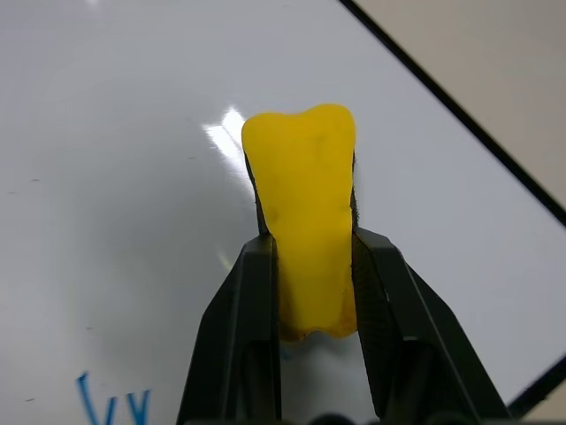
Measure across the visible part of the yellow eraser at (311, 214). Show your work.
Actual span ≈ 6.2 cm
Opposite edges: (296, 115), (329, 333)
Apparent span = √((329 − 296)² + (333 − 115)²) = 220 px
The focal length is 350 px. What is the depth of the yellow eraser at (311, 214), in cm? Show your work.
Depth = focal length × actual span / apparent span = 350 × 6.2 / 220 = 9.9 cm
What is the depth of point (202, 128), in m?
0.137
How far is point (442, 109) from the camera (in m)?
0.137
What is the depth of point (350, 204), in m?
0.099
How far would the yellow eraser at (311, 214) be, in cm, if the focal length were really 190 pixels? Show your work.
Depth = focal length × actual span / apparent span = 190 × 6.2 / 220 = 5.4 cm
